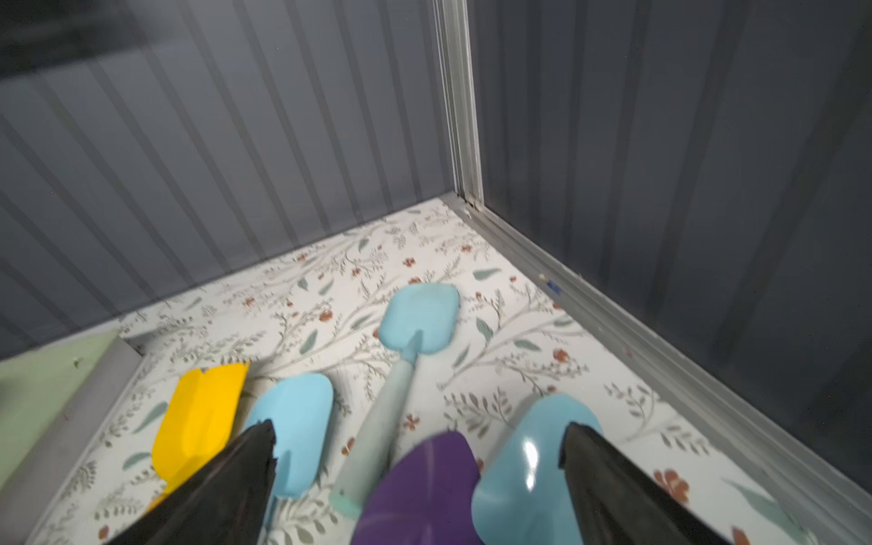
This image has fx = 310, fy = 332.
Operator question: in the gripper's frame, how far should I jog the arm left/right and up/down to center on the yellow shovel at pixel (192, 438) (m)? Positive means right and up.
[-0.189, -0.139]
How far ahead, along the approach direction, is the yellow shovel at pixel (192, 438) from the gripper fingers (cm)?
10.0
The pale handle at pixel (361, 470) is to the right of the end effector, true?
nope
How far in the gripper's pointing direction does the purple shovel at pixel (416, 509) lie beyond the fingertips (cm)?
3.5
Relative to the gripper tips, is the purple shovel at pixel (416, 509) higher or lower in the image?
lower
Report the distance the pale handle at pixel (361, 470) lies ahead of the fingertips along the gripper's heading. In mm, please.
58
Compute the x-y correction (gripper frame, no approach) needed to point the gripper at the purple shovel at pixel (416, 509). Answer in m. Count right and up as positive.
[-0.004, -0.103]
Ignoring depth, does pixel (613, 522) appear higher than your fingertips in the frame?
nope
